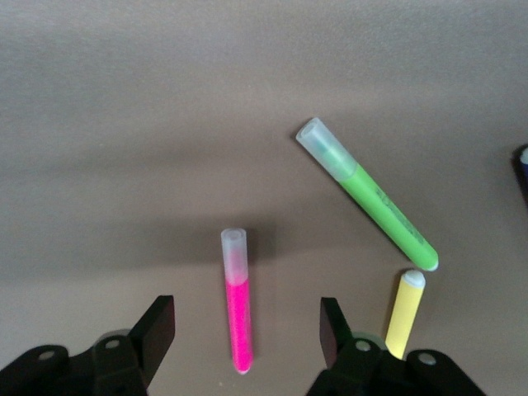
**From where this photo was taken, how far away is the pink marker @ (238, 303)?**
0.226 metres

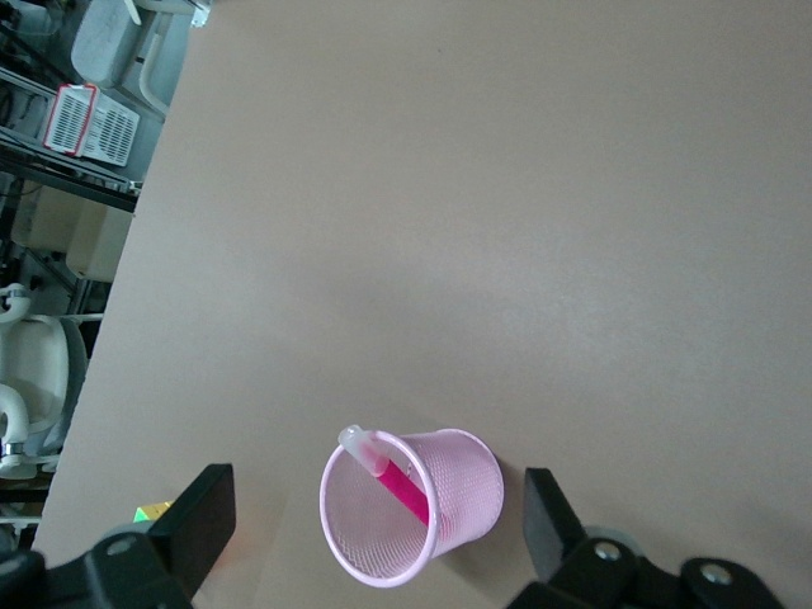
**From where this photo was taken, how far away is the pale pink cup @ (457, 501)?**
0.307 metres

